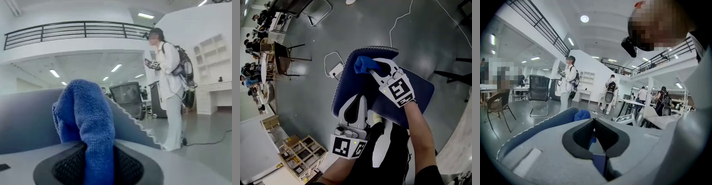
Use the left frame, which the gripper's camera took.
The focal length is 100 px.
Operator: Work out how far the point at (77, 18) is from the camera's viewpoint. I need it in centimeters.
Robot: about 298.1 centimeters
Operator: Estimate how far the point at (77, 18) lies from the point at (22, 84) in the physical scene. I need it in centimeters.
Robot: about 415.8 centimeters
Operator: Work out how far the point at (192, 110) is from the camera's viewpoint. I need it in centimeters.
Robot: about 257.8 centimeters
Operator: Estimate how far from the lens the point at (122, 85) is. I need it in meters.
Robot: about 1.454 meters
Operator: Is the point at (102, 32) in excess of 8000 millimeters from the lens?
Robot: nope
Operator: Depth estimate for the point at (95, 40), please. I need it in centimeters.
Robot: about 293.2 centimeters
